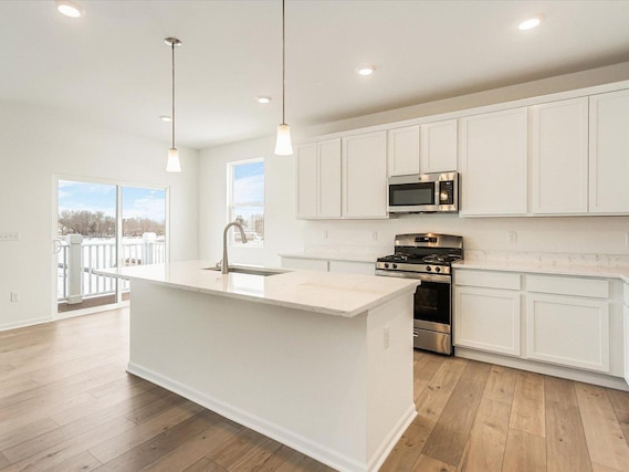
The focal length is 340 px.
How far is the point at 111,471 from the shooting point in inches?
68.8

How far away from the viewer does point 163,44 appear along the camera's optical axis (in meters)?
2.66

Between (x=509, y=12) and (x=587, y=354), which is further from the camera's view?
(x=587, y=354)

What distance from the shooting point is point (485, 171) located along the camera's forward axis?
339 centimetres

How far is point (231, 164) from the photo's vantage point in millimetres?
5875

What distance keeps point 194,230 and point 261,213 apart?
1620 millimetres

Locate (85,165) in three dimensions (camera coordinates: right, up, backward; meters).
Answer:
(-3.19, 0.99, -4.68)

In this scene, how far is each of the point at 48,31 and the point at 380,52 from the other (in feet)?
8.22

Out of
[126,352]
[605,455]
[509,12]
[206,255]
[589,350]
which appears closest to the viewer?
[605,455]

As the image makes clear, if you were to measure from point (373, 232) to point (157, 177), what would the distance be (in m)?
3.67

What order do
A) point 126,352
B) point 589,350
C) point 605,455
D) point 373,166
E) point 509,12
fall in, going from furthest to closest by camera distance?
1. point 373,166
2. point 126,352
3. point 589,350
4. point 509,12
5. point 605,455

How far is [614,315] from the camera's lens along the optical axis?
2.71 metres

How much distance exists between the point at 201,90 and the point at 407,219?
2.69 metres

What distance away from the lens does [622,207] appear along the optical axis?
9.30 feet

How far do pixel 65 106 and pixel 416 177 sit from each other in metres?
4.15

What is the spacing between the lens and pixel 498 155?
332cm

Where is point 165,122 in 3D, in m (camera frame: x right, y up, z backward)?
(-2.04, 1.55, -4.62)

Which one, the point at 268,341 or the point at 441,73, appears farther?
the point at 441,73

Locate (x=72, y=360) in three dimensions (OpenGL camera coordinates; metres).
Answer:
(-2.27, -1.17, -3.15)

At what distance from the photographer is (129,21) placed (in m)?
2.35

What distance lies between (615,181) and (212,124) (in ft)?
14.4

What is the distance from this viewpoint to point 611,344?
8.94 feet

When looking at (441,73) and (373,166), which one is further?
(373,166)
